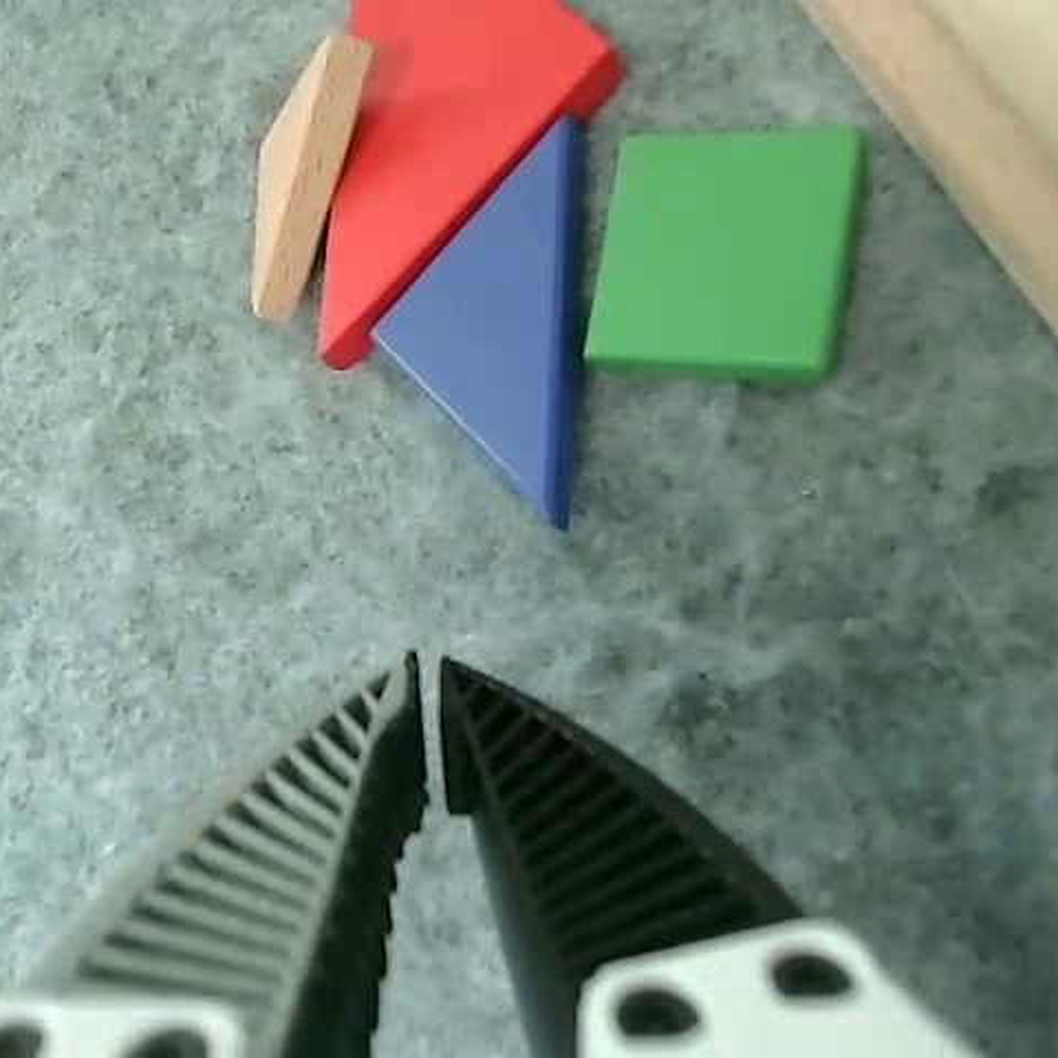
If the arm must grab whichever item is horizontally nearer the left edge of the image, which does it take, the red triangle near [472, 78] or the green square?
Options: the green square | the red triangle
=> the red triangle
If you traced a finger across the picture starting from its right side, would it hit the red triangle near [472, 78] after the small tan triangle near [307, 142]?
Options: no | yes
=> no
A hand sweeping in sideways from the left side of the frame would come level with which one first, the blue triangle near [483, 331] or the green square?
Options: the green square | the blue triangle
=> the blue triangle
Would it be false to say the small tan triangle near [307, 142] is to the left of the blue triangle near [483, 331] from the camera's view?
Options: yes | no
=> no
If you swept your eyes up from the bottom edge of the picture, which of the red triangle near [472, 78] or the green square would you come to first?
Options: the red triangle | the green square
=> the green square
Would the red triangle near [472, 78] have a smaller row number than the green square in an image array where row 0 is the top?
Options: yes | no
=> yes
